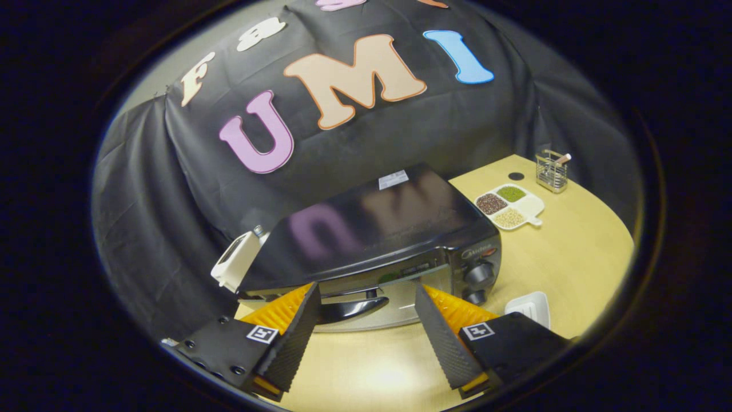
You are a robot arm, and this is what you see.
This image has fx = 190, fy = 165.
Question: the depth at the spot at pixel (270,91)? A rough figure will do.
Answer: 0.41 m

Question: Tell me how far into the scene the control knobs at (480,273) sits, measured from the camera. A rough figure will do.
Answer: 0.15 m

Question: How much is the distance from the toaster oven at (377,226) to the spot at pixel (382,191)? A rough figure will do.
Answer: 0.10 m

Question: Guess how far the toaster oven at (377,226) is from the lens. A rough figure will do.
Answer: 0.21 m

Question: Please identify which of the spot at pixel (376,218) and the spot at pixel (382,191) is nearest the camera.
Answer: the spot at pixel (376,218)

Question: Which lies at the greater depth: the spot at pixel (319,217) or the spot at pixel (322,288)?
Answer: the spot at pixel (319,217)

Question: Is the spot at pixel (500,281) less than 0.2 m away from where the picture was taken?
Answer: no

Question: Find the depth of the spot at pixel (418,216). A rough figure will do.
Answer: 0.19 m

